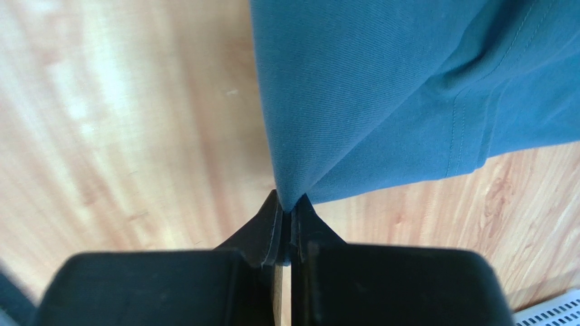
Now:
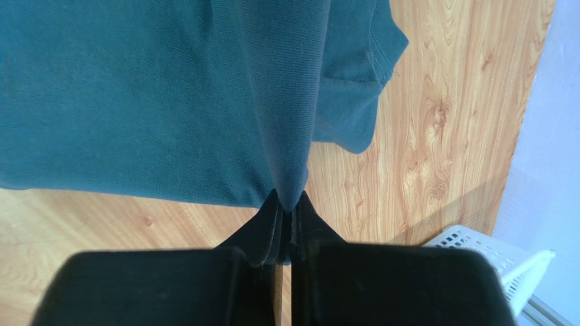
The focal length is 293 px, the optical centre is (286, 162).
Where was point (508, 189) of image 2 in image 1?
out of view
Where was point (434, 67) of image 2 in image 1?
out of view
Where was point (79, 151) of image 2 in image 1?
[414, 147]
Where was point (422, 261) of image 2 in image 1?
on the gripper
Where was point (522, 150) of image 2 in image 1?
out of view
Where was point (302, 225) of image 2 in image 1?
on the gripper
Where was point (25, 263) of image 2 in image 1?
hidden
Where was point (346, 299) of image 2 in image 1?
on the gripper
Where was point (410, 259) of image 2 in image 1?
on the gripper
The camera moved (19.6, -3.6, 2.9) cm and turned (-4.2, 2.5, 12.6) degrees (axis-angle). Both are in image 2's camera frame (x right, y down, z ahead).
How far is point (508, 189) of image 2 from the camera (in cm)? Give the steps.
Same point in image 1: out of view, so can't triangulate
Depth by eye ≈ 45.7 cm
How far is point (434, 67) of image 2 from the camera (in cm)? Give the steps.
Same point in image 1: out of view, so can't triangulate
Depth by eye ≈ 27.0 cm
